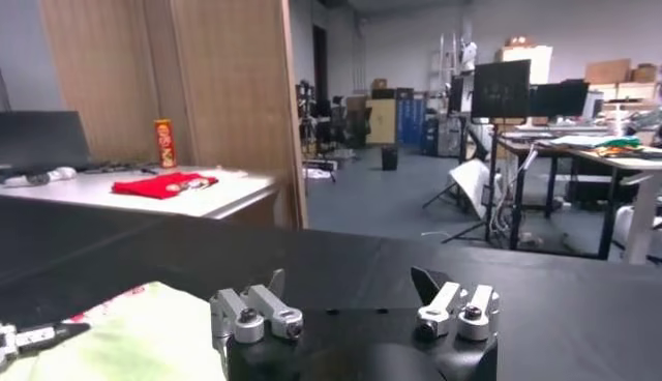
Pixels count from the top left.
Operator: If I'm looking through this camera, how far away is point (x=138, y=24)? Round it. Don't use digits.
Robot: One hundred eighty centimetres
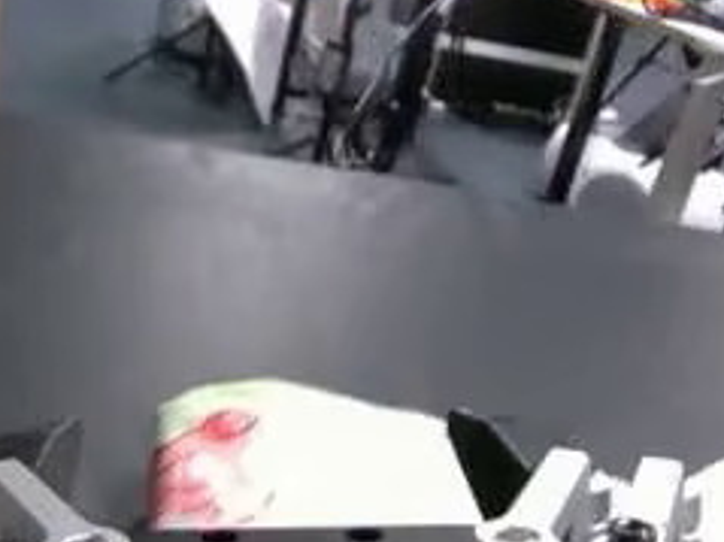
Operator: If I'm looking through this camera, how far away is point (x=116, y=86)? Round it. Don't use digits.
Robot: Three hundred thirty centimetres
